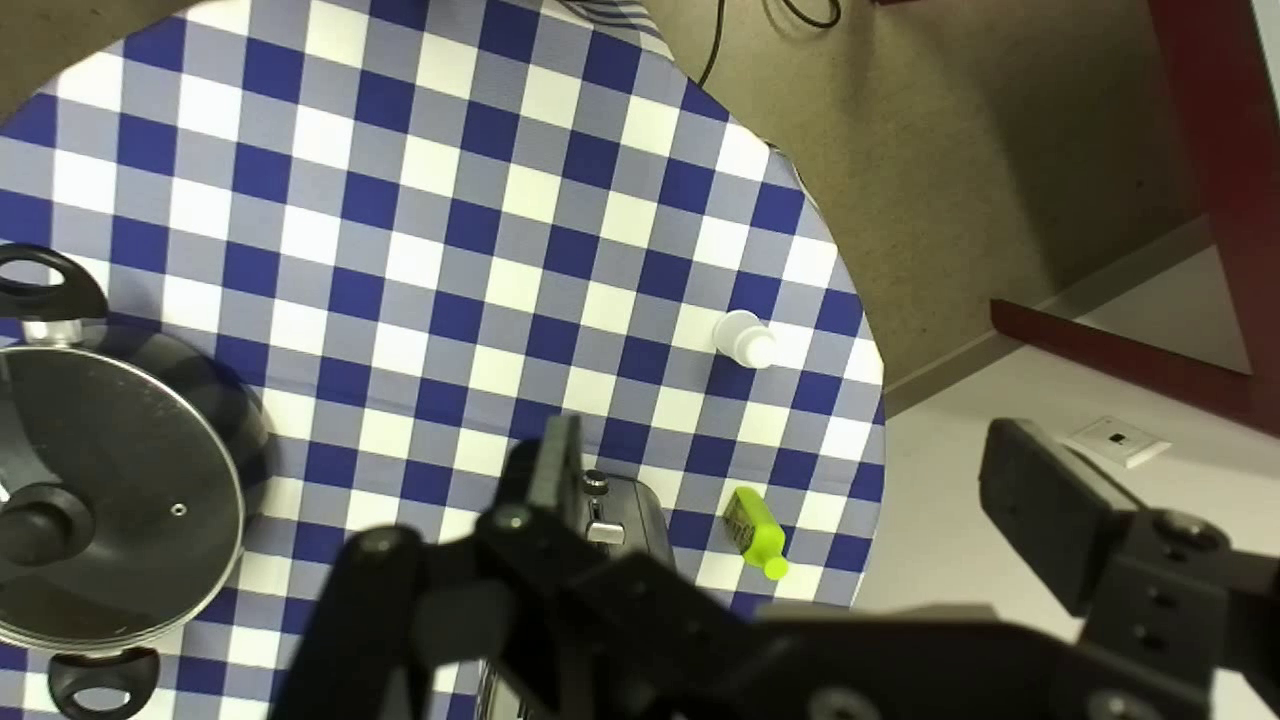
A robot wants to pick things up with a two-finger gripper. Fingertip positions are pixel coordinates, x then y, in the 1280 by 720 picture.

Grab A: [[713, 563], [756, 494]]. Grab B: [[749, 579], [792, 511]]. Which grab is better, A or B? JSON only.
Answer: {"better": "B", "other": "misses"}

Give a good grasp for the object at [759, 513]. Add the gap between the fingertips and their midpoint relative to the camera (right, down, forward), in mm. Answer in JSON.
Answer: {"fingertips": [[726, 539], [800, 544]], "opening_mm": 67, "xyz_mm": [107, 157, 638]}

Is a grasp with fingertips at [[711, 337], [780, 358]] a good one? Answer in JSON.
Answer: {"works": true}

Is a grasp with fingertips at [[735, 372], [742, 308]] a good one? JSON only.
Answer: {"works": true}

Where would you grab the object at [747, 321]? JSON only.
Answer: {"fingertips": [[723, 364], [768, 314]]}

